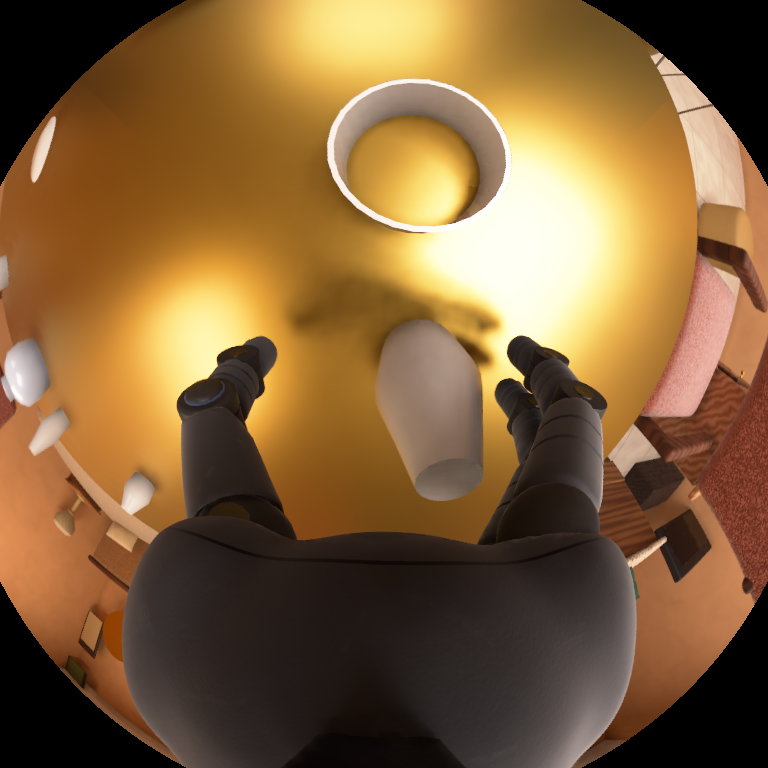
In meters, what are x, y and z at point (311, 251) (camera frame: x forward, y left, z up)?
(0.146, 0.046, 0.084)

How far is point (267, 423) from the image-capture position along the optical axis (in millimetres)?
219

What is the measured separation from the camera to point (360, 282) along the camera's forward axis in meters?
0.156

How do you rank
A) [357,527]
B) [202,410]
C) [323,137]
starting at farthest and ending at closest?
1. [357,527]
2. [323,137]
3. [202,410]

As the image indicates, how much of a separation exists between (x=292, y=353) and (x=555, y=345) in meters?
0.203

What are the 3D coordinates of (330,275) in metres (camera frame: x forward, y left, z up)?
(0.154, 0.034, 0.069)

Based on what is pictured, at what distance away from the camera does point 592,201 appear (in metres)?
0.111

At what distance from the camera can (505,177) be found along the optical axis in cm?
8.7

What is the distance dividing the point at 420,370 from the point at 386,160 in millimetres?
128

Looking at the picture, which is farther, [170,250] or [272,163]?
[170,250]

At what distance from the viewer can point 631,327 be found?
15.7 centimetres

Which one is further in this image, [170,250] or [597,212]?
[170,250]

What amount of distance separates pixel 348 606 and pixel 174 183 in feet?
0.824

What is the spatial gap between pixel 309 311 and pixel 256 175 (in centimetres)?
10.5

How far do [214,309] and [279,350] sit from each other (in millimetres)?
64

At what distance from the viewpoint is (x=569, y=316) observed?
0.159 metres

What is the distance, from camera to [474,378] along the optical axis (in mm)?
118

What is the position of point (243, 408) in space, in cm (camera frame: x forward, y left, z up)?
(10.2, 6.1, -1.1)

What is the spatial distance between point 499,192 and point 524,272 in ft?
0.229

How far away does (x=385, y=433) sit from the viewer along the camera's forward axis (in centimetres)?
22.0

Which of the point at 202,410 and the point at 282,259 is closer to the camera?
the point at 202,410

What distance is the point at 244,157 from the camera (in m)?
0.108

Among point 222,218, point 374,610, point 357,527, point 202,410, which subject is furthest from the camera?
point 357,527
